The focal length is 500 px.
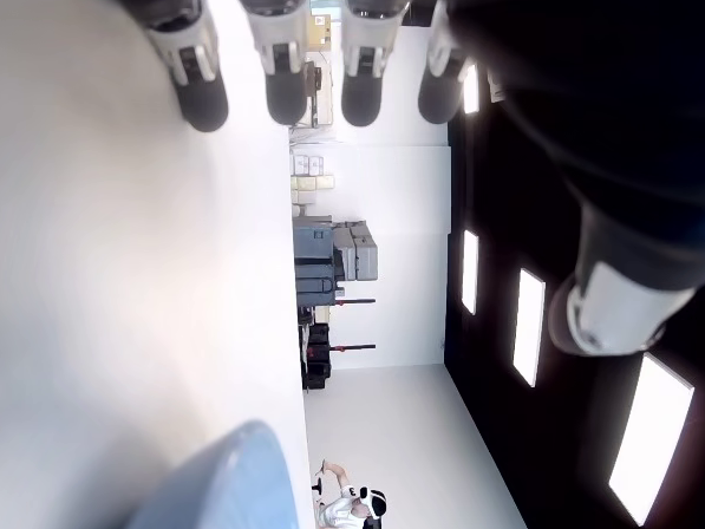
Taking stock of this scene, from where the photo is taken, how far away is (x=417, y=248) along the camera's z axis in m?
4.914

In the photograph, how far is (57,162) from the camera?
0.063 m

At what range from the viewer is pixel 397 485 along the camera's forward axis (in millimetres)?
3826

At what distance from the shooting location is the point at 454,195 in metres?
4.635

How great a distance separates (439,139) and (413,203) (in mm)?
671

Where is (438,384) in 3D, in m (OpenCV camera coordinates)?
(0.916, 1.272, 5.086)

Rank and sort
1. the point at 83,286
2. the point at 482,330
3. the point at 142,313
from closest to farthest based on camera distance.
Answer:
1. the point at 83,286
2. the point at 142,313
3. the point at 482,330

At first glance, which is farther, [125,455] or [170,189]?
[170,189]

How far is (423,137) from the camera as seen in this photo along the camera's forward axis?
4473 millimetres

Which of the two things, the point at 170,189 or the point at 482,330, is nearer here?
the point at 170,189

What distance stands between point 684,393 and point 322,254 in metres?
3.122

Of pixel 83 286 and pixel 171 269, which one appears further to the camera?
pixel 171 269

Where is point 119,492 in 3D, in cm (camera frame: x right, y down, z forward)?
(-4.4, 4.2, 7.6)

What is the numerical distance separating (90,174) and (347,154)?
14.908 ft

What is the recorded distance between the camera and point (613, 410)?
2686 mm

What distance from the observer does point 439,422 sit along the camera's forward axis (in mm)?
4521

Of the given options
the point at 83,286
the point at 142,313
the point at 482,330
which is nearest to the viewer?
the point at 83,286

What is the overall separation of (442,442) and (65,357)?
4.585m

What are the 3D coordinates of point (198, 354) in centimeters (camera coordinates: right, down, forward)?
(-4.5, 2.6, 13.6)

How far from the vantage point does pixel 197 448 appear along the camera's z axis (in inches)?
5.03

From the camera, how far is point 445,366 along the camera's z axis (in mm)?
5396

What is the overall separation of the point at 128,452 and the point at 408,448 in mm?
4500

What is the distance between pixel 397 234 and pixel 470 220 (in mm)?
744
